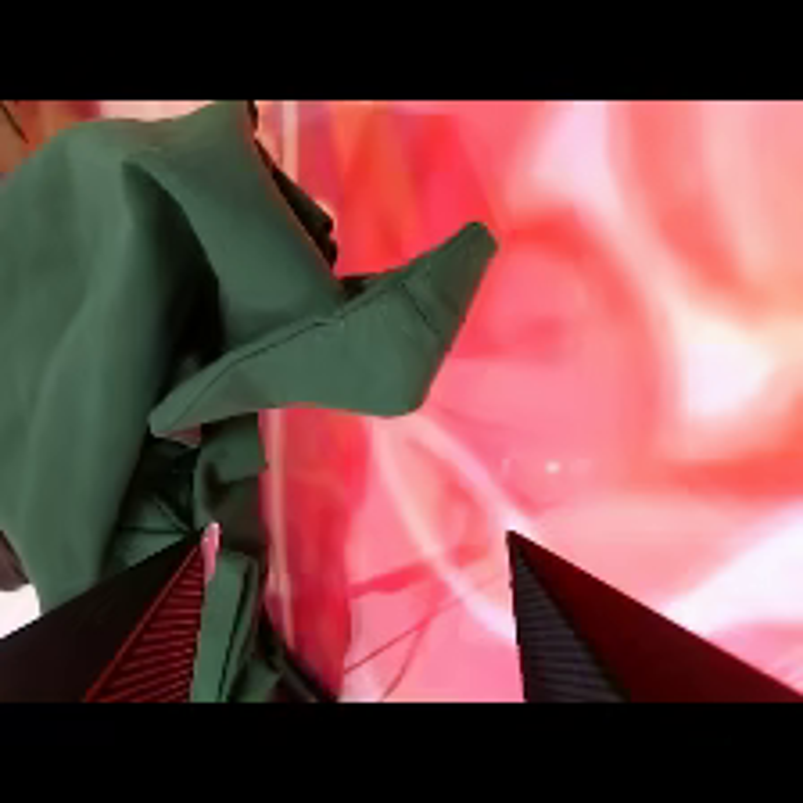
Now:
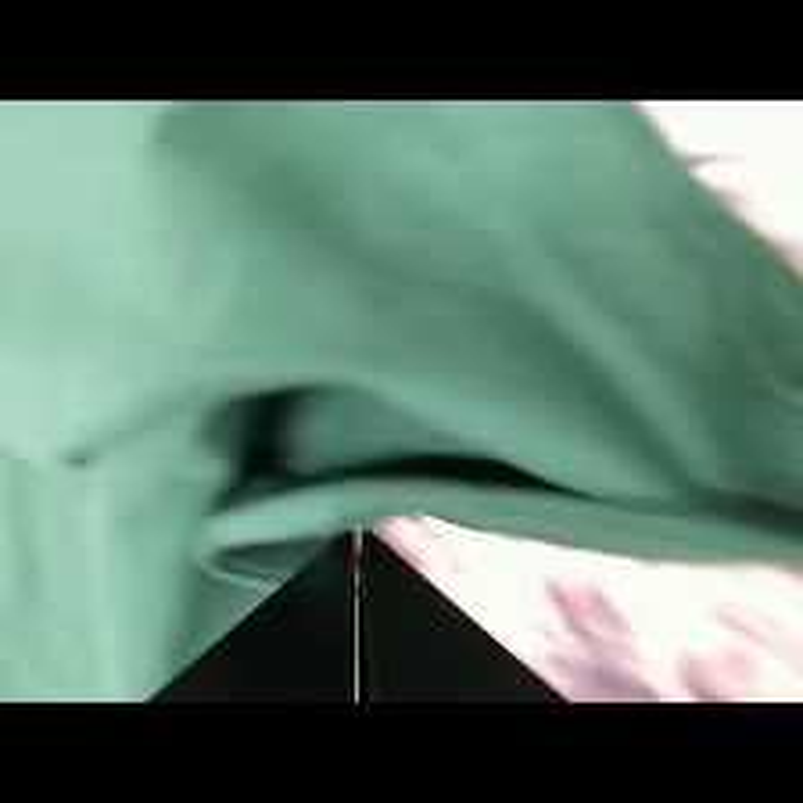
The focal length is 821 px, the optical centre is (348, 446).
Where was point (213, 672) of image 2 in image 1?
on the gripper
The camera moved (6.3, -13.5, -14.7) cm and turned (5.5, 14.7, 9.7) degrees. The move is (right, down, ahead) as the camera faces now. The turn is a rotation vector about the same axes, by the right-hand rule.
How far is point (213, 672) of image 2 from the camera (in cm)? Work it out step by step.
Match in image 1: it moves with the camera, so can't triangulate
Estimated depth ≈ 14.6 cm
